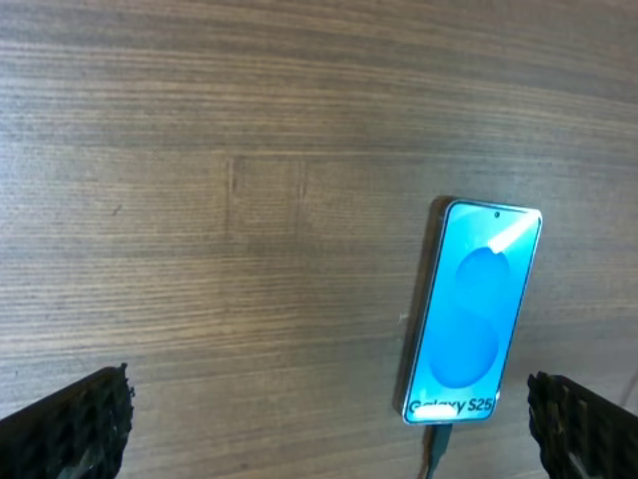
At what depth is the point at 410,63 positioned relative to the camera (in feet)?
0.75

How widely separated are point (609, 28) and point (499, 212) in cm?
13.7

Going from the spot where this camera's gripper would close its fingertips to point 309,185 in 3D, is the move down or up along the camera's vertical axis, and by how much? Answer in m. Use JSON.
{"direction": "up", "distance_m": 0.063}

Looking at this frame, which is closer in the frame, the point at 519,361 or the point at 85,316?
the point at 85,316

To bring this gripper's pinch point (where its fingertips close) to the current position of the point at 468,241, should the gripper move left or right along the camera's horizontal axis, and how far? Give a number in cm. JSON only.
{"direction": "right", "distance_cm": 8.6}

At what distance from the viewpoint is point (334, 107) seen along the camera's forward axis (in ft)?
0.73

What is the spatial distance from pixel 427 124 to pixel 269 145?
0.09 meters

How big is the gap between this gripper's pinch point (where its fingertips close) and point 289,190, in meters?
0.15

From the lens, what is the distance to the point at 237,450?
9.91 inches

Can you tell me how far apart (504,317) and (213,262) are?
0.608ft

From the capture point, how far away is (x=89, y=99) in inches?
7.63

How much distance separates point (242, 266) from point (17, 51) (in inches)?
5.24

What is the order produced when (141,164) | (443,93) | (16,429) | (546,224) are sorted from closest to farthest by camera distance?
(16,429), (141,164), (443,93), (546,224)

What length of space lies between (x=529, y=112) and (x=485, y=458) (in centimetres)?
24.5

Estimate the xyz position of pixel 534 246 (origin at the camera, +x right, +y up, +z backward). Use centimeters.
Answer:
(13.7, -0.5, -26.7)

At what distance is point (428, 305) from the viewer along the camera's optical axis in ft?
0.85

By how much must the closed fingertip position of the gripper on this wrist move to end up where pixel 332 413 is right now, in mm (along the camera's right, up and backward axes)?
(5, -72, -169)

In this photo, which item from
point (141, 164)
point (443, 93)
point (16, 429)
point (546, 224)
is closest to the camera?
point (16, 429)

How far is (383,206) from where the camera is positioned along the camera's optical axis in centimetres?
24.4

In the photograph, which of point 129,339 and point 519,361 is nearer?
point 129,339

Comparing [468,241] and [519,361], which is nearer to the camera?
[468,241]

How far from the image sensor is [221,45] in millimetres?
203

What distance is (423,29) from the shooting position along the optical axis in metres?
0.23

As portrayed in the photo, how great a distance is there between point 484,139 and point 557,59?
68mm

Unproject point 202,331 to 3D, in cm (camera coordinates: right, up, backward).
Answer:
(-6.1, -4.9, -23.1)

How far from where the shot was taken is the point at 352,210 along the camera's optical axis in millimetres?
239

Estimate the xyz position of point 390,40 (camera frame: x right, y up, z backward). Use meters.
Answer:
(0.037, 0.104, -0.224)
